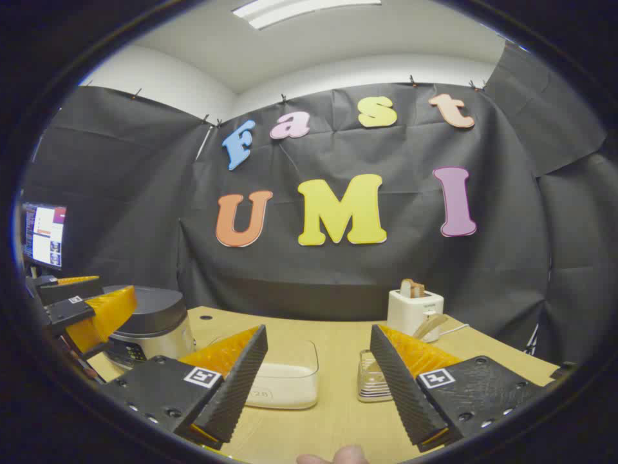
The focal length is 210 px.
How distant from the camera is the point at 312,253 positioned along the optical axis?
844 millimetres

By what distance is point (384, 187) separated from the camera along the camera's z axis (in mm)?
789

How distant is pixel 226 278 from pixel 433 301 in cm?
89.6

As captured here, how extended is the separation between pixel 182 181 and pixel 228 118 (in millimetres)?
886

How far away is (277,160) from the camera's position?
1.019 metres

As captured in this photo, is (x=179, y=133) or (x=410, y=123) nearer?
(x=410, y=123)

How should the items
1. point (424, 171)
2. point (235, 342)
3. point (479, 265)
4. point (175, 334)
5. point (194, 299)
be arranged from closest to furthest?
point (235, 342) → point (175, 334) → point (479, 265) → point (424, 171) → point (194, 299)

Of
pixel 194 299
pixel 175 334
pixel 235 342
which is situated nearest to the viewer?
pixel 235 342

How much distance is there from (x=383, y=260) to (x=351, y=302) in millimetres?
224

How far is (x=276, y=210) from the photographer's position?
3.109 ft

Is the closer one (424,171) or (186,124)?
(424,171)

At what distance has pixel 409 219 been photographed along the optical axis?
2.401 feet

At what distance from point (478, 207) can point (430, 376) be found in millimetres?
860

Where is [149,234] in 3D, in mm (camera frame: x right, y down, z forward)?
(-863, -9, 904)

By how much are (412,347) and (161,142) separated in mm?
1503

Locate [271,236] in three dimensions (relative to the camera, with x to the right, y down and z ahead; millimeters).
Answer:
(-166, 21, 926)

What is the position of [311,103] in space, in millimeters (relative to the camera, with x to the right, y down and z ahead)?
(4, -868, 1039)

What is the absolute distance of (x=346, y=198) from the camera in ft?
2.742

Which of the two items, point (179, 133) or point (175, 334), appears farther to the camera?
point (179, 133)

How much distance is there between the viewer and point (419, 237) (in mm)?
707

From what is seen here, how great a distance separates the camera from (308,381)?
0.813ft

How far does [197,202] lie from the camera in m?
1.145

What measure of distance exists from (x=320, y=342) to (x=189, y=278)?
0.877 meters
